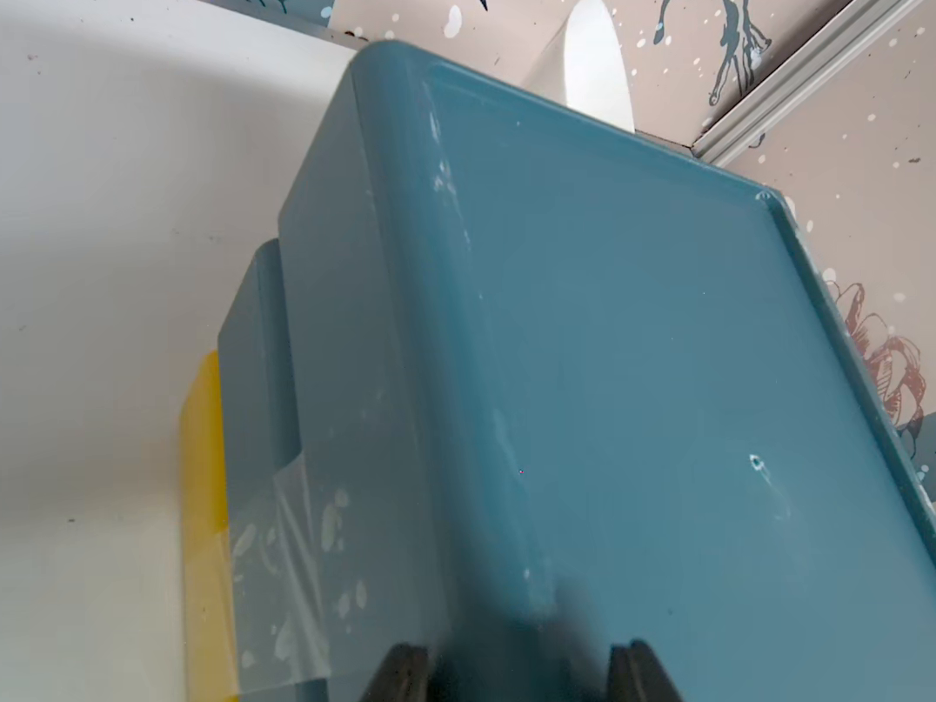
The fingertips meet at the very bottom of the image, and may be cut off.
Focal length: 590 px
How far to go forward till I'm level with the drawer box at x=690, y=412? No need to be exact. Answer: 7cm
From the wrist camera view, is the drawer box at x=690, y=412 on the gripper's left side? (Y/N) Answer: N
